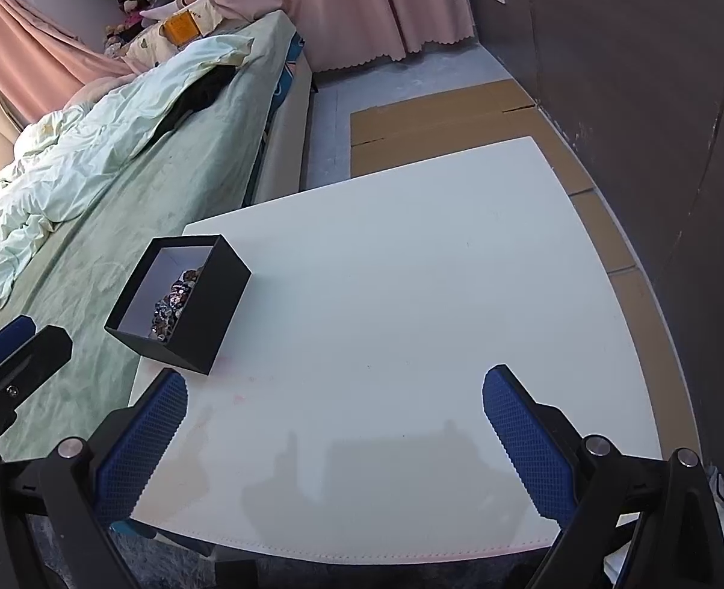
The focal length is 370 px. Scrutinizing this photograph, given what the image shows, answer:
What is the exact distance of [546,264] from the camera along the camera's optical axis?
27.2 cm

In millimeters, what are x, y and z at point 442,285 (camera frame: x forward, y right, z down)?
(295, 65, -7)

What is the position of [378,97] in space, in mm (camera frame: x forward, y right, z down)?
(1392, 79, -816)

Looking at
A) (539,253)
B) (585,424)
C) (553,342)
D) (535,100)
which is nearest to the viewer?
(585,424)

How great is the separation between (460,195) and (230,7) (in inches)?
56.89

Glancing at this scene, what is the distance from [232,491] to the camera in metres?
0.24

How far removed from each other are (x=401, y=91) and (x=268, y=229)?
126.4 cm

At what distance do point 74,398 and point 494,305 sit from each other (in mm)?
477

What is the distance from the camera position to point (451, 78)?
1.32 m

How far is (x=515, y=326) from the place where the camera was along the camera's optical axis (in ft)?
0.84

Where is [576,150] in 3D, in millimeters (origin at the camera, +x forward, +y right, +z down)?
(895, 639, -403)

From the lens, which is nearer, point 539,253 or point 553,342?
point 553,342

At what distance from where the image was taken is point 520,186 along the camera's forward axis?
32.2 cm

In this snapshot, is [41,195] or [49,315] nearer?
[49,315]

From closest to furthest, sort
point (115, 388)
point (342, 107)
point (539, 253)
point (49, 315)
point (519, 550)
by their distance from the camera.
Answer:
point (519, 550) → point (539, 253) → point (115, 388) → point (49, 315) → point (342, 107)

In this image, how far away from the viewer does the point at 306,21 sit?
1307mm

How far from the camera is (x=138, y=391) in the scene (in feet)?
1.06

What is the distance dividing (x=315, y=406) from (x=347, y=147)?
1146 mm

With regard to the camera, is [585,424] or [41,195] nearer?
[585,424]

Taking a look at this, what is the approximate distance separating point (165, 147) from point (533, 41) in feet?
3.65

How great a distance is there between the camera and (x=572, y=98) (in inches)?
31.32

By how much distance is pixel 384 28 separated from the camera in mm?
1320

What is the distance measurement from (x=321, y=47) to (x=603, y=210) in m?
1.38
